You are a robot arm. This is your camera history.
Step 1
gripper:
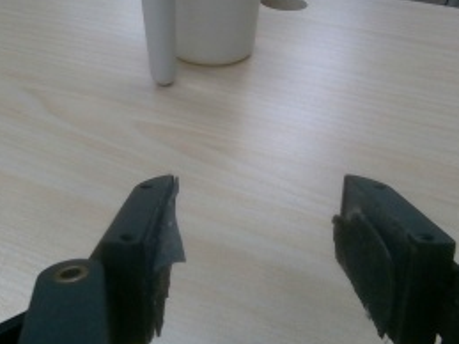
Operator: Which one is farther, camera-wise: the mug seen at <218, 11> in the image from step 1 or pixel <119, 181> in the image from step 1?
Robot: mug seen at <218, 11> in the image from step 1
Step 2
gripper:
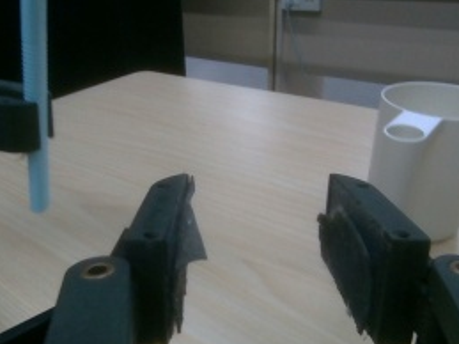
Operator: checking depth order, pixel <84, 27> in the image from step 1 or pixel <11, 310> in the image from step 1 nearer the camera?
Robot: pixel <11, 310> in the image from step 1
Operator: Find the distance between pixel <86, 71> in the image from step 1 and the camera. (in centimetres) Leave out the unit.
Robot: 28
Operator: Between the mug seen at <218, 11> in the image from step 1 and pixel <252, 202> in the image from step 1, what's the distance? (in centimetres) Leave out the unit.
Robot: 15
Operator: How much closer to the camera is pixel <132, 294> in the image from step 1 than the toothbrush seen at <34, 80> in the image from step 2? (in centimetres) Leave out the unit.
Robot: 9
